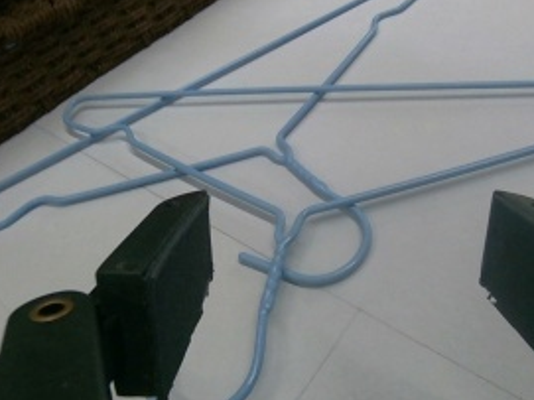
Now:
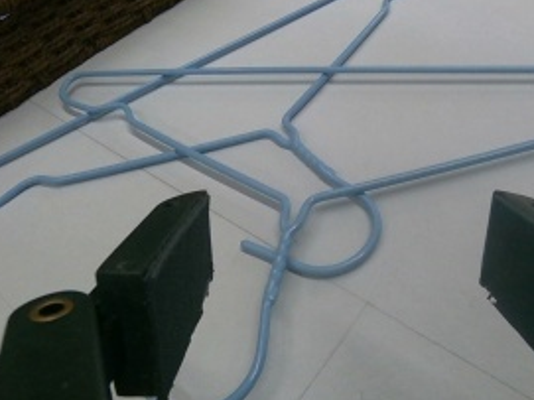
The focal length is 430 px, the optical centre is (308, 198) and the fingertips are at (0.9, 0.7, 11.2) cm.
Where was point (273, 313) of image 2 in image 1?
[269, 321]
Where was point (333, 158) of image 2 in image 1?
[325, 173]
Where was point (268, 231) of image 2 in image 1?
[264, 243]
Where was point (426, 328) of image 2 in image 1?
[416, 331]
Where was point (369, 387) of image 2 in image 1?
[361, 389]
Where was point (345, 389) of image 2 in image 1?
[339, 391]
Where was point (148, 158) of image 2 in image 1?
[149, 177]
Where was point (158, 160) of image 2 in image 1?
[159, 178]
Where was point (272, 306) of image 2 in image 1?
[268, 314]
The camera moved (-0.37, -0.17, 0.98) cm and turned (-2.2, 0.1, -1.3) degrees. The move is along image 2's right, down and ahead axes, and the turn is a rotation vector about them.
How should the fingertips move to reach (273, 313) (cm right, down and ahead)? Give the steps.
Same point in image 1: (269, 321)
Lens distortion: small, but the parallax is too slight for a reliable depth
Estimated depth: about 17.5 cm
Right of the camera = (x - centre x) * depth / focal length = (273 - 308) * 17.5 / 430 = -1.4 cm
Down from the camera = (y - centre y) * depth / focal length = (313 - 198) * 17.5 / 430 = 4.7 cm
From the fingertips = (right, down, depth) - fingertips = (-1.4, 4.7, 17.5) - (0.9, 0.7, 11.2) = (-2.3, 4.0, 6.3) cm
Is that point where the fingertips would close? no
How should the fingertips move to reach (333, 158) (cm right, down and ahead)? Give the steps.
Same point in image 1: (325, 173)
Lens distortion: small
Without the rotation = (325, 173) rotated by (2.2, -0.1, 1.3) degrees = (325, 157)
Parallax in x = 325 - 333 = -8 px, too small to triangulate
Estimated depth: about 22.3 cm
Right of the camera = (x - centre x) * depth / focal length = (333 - 308) * 22.3 / 430 = 1.3 cm
Down from the camera = (y - centre y) * depth / focal length = (158 - 198) * 22.3 / 430 = -2.1 cm
From the fingertips = (right, down, depth) - fingertips = (1.3, -2.1, 22.3) - (0.9, 0.7, 11.2) = (0.4, -2.8, 11.1) cm
Is that point where the fingertips would close? no
